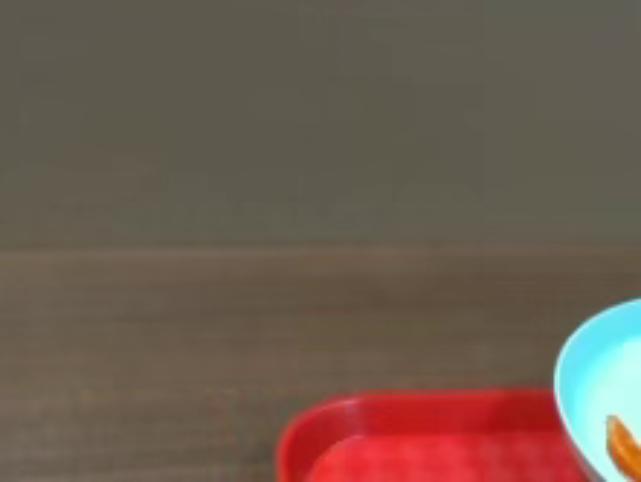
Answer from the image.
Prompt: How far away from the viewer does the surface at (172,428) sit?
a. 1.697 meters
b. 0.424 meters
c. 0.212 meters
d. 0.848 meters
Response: b.

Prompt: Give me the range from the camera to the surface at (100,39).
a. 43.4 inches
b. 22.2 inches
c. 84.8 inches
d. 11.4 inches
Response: b.

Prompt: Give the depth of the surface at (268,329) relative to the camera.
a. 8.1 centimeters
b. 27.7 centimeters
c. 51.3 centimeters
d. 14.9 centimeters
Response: c.

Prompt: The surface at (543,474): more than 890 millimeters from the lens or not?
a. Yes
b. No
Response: b.

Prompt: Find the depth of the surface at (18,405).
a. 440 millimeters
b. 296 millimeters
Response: a.

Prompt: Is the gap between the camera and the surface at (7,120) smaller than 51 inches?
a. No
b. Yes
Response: b.

